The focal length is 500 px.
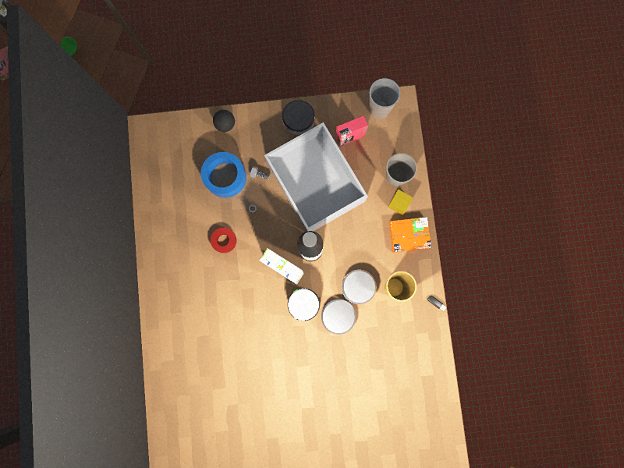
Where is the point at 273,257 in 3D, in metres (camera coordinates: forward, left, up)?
(1.103, 0.085, -0.053)

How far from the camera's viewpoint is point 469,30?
2.199 m

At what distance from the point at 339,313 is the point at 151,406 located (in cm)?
51.7

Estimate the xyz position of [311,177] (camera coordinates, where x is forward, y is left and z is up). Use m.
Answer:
(1.293, 0.001, 0.147)

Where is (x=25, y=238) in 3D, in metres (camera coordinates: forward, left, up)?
(0.789, 0.454, -0.007)

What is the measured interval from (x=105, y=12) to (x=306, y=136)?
152.2 cm

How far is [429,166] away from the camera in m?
2.122

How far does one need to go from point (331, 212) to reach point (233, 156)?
0.934 ft

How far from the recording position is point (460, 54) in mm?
2185

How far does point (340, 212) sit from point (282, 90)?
1.124 metres

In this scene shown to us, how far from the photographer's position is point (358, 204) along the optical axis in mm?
1269

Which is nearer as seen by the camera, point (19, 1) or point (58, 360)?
point (58, 360)

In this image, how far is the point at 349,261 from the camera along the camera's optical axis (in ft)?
4.156

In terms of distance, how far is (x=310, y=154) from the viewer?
130.1cm

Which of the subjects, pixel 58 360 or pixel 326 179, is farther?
pixel 326 179

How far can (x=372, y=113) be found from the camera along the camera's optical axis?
4.243 feet

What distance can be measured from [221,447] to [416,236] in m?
0.703

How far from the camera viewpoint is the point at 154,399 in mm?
1228

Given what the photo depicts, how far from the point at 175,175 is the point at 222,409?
0.604 metres

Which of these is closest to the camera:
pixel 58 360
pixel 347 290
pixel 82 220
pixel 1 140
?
pixel 58 360

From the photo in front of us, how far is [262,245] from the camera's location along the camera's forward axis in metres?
1.274

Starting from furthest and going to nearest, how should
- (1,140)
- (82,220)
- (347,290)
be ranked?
(1,140) → (347,290) → (82,220)

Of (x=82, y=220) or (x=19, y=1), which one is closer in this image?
(x=82, y=220)
